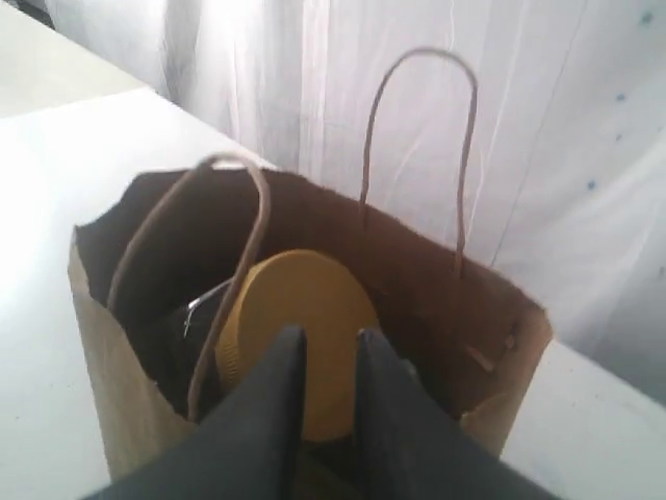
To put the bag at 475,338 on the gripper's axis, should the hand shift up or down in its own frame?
It's down.
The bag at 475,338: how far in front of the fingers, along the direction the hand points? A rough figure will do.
0.16 meters more.
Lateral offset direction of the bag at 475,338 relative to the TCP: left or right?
For the bag at 475,338, it's right.
